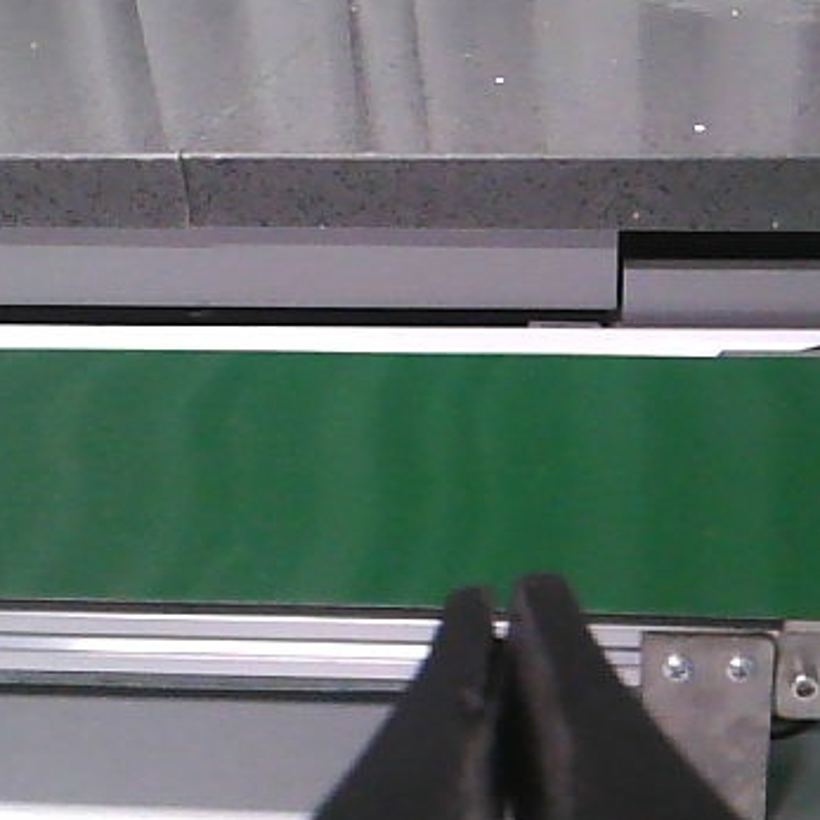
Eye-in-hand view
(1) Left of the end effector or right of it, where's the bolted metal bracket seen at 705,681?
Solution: That's right.
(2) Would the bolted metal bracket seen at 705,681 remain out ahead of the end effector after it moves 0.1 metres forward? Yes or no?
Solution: yes
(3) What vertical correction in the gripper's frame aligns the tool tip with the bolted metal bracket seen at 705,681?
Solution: Shift 0.111 metres down.
